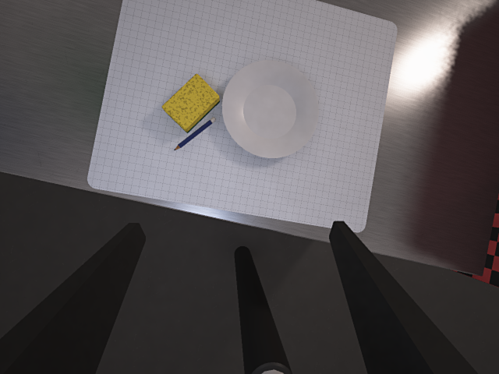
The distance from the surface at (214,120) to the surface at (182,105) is 2.3 inches.
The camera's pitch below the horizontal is 84 degrees.
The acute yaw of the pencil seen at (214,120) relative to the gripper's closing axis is 39 degrees.
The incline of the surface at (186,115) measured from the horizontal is 0 degrees.
